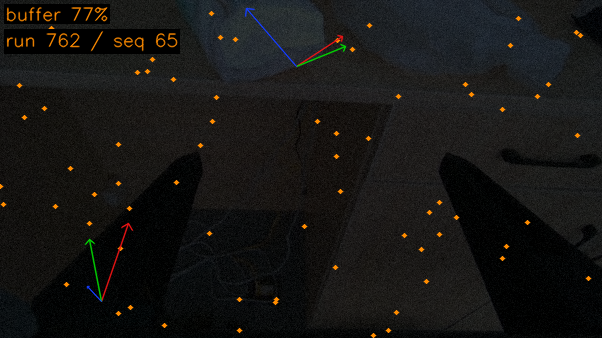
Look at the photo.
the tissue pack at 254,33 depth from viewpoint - 282 millimeters
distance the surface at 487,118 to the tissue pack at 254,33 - 269 millimeters
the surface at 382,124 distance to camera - 361 millimeters
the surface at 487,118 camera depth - 348 millimeters
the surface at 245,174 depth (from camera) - 1152 millimeters
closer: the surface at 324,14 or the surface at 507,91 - the surface at 507,91
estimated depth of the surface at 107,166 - 1097 millimeters
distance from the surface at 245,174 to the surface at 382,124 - 847 millimeters
